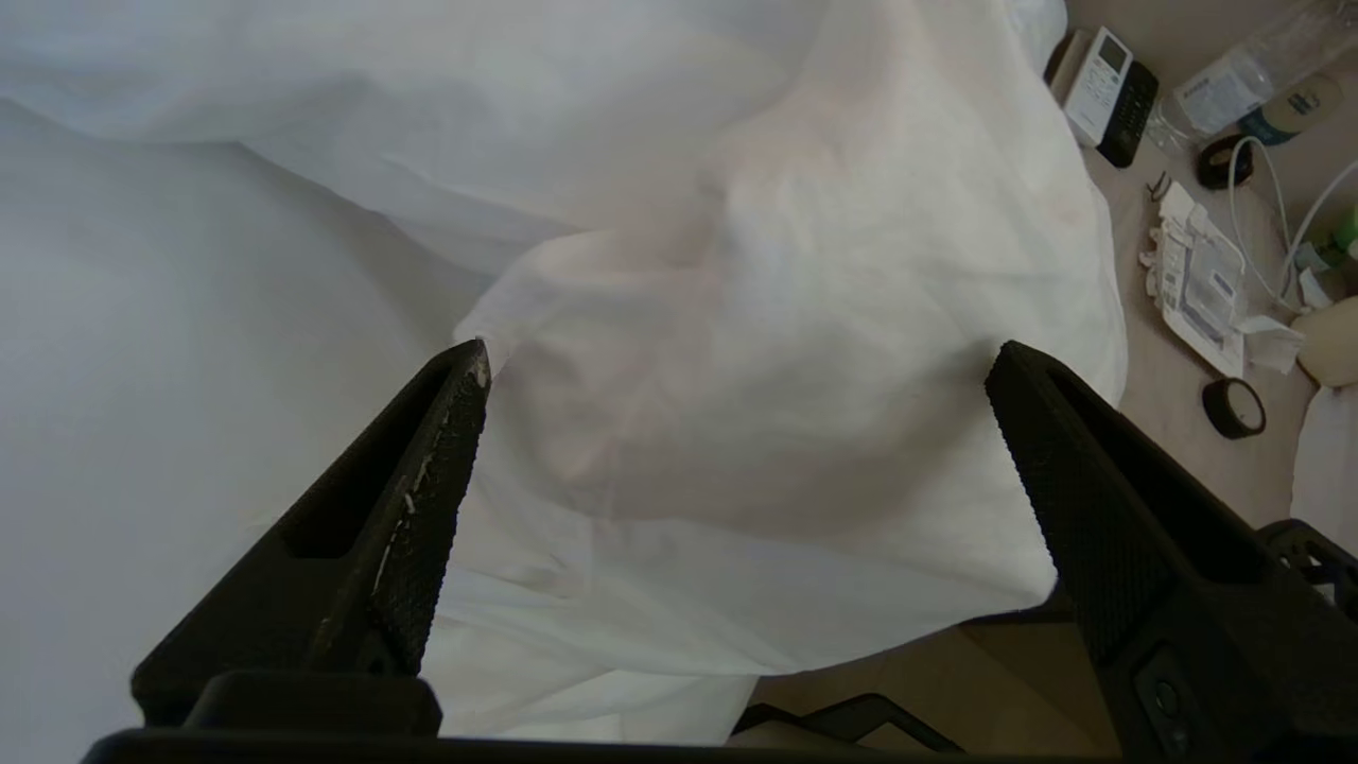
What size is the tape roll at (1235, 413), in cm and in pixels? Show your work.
Real span ≈ 5.4 cm
Edges: (1224, 378), (1243, 437)
Apparent span = √((1243 - 1224)² + (437 - 378)²) = 62 px
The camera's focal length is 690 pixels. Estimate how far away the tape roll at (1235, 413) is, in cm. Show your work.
Distance from the camera = focal length × real span / apparent span = 690 × 5.4 / 62 = 60.1 cm
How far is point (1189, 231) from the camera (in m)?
0.68
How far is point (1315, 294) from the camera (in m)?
0.76
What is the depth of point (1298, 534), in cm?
42.2
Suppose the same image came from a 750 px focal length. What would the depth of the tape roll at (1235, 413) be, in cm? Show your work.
Distance from the camera = focal length × real span / apparent span = 750 × 5.4 / 62 = 65.3 cm
